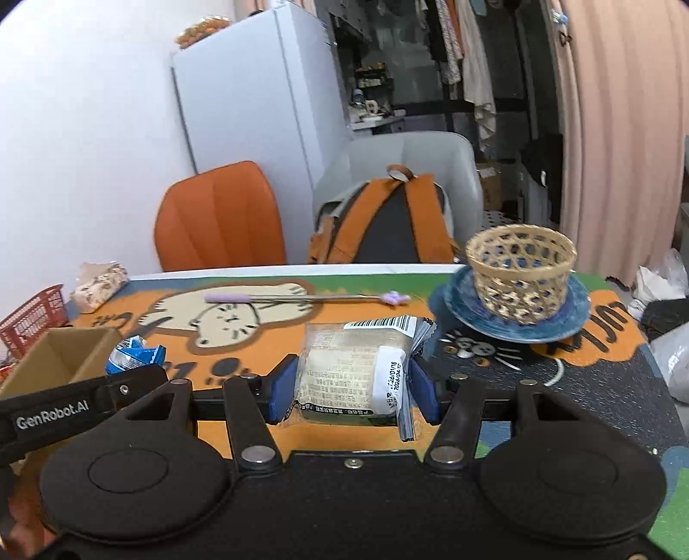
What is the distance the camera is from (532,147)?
54.39 inches

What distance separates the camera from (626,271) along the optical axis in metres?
1.266

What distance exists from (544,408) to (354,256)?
25.08 inches

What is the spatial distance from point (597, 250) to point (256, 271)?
1577 mm

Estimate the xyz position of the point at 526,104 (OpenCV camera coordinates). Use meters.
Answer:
(1.638, -1.704, 2.367)

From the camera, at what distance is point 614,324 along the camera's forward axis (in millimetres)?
268

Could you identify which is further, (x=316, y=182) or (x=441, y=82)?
(x=441, y=82)

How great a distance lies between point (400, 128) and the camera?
2563mm

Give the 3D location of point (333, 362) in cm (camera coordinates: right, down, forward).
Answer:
(-0.8, 3.2, 12.9)

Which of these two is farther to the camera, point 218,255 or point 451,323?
point 218,255

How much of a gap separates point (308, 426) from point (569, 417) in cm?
22.3

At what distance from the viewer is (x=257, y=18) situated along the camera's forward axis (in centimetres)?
78.1

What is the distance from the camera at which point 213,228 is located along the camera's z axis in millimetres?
1068

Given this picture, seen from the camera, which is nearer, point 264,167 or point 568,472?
point 568,472

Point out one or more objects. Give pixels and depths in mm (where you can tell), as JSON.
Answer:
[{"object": "bamboo basket", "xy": [521, 274], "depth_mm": 246}, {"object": "purple-handled telescopic stick", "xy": [302, 297], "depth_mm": 428}, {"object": "clear-wrapped pastry pack", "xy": [345, 375]}]

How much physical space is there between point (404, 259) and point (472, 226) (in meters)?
0.174

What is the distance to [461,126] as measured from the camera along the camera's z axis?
108.30 inches

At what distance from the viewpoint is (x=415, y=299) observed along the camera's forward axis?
387 mm
